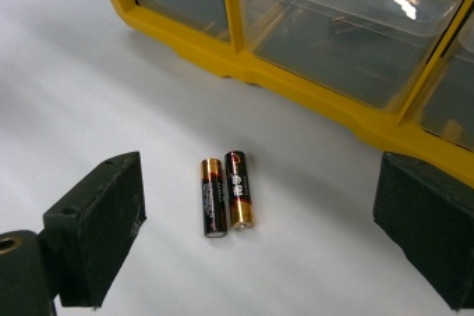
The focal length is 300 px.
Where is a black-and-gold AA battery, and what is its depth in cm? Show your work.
Pixel: (213, 192)
Edges: (211, 159), (215, 237)
Apparent size = √((215 - 211)² + (237 - 159)²) = 78 px
Actual size ≈ 4.9 cm
Distance from the camera = focal length × actual size / apparent size = 300 × 4.9 / 78 = 18.8 cm
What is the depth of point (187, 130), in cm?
22.8
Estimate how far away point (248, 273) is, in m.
0.170
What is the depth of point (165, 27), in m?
0.256
